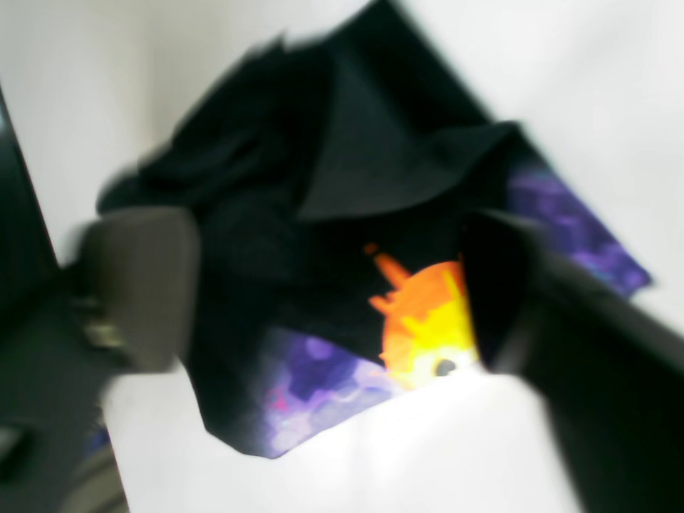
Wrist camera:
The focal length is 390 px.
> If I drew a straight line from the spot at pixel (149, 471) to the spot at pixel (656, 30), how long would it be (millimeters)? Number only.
445
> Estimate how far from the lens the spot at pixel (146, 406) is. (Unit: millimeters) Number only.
271
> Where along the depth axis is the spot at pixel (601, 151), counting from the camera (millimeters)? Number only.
250
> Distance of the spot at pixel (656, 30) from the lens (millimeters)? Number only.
253
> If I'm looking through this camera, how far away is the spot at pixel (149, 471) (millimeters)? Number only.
268
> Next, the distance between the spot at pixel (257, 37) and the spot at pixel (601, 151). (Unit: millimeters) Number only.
251
